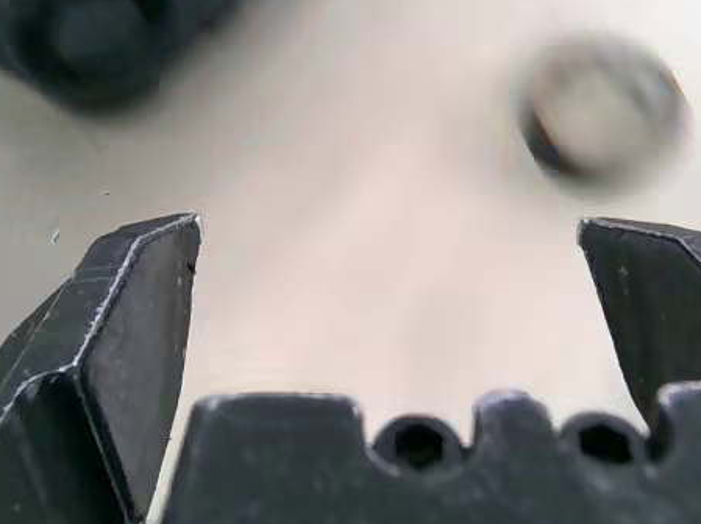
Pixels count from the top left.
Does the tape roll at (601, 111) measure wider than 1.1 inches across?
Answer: yes
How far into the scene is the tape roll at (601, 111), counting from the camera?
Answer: 0.223 metres
